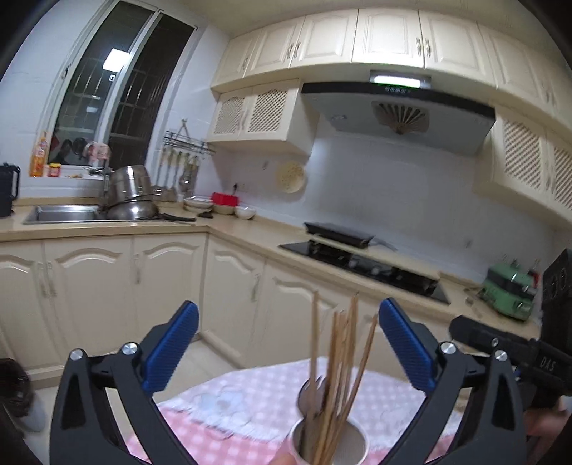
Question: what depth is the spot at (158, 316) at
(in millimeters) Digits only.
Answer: 963

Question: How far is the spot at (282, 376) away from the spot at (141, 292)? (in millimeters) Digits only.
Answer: 847

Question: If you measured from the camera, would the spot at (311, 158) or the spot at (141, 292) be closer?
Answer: spot at (141, 292)

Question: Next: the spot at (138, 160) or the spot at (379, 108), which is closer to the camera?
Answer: spot at (379, 108)

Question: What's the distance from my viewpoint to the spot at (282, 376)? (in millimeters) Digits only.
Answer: 344

